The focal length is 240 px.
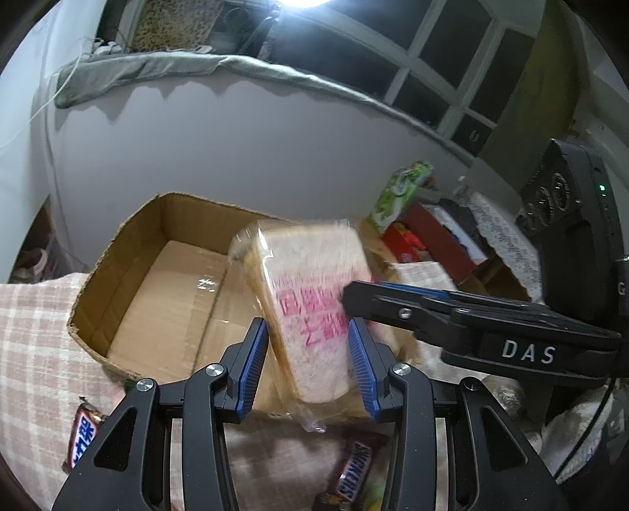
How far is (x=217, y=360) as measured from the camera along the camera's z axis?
176 mm

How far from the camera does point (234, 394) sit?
0.068m

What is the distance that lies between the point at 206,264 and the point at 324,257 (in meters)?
0.150

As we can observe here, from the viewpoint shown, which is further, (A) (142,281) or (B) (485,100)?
(B) (485,100)

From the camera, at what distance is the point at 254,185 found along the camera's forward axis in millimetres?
632

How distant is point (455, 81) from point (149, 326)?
7.335ft

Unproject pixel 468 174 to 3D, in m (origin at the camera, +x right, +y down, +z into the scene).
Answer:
(0.724, -0.399, 0.889)

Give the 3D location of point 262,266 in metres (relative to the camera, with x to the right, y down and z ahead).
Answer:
(-0.025, 0.002, 0.122)

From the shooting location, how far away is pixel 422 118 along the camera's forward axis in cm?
151.2

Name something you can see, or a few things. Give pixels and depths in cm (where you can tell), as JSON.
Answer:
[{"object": "open cardboard box", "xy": [169, 298], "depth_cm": 19.5}, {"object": "clear-wrapped bread pack", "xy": [311, 311]}]

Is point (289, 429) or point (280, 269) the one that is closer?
point (280, 269)

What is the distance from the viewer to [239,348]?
0.091 m

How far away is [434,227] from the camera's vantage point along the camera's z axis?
743 mm

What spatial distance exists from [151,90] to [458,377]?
74.1 centimetres

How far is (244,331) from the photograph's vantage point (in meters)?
0.205

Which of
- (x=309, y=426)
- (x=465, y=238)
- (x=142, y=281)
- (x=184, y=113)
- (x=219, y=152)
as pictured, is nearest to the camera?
(x=309, y=426)

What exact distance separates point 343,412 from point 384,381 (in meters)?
0.069

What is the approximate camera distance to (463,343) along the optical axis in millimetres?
62
